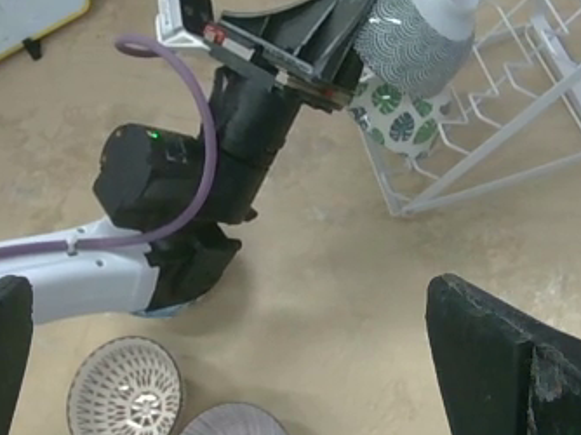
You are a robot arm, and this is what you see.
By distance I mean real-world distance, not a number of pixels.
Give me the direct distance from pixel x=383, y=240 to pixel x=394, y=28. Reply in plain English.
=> I get 9.9 in.
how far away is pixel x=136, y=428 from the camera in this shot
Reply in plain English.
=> Around 23.8 in.
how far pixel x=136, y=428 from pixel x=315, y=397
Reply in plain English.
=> 6.4 in or so.
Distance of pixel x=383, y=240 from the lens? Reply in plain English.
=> Estimated at 25.9 in.
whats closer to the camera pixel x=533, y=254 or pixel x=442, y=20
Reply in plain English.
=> pixel x=442, y=20
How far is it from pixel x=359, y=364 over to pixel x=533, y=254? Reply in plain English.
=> Around 7.1 in, point to point.
